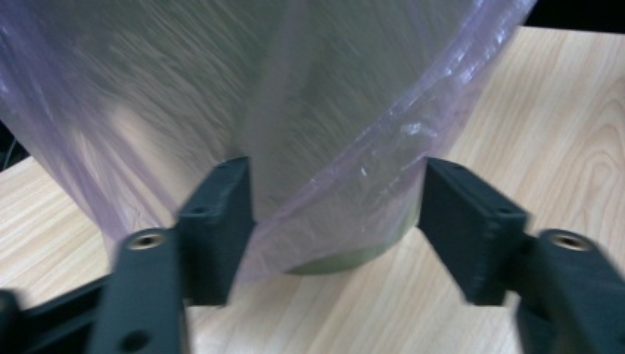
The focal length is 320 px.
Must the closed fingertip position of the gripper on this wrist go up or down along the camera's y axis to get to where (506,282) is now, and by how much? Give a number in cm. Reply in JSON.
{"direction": "down", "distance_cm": 2.3}

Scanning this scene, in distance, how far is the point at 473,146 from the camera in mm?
262

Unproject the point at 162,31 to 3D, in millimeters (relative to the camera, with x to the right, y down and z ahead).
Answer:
(-40, -39, 85)

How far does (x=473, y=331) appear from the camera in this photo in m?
0.167

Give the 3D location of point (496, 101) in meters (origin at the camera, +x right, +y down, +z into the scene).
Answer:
(0.174, -0.072, 0.302)

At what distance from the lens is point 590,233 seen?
0.195 m

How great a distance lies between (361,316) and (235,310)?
0.249 feet

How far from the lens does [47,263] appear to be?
0.792 feet

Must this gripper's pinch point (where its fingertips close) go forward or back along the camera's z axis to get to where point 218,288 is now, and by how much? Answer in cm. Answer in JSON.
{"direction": "back", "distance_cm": 3.4}

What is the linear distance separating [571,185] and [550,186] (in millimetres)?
14

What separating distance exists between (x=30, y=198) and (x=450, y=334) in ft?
1.221

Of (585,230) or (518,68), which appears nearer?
(585,230)

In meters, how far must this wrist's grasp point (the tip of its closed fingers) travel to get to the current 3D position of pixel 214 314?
0.135

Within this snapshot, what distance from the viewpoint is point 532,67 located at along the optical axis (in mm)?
333

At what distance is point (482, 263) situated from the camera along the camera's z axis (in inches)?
2.84

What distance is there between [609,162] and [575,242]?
0.229 m

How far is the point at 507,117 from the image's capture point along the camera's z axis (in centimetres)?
28.2

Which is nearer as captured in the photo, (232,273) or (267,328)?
(232,273)

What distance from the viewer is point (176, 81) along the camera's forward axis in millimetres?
93

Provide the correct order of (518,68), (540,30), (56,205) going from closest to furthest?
(56,205) → (518,68) → (540,30)

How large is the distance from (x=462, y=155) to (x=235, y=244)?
0.737 ft

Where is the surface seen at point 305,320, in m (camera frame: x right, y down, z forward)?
(-0.004, 0.082, 0.183)

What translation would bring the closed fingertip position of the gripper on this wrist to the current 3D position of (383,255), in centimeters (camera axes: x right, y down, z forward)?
(3.6, 4.8, 9.3)

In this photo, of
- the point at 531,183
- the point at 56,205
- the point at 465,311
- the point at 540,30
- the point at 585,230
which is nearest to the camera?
the point at 465,311

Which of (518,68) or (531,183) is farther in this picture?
(518,68)

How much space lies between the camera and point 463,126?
0.268 m

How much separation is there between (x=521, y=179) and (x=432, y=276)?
0.350 ft
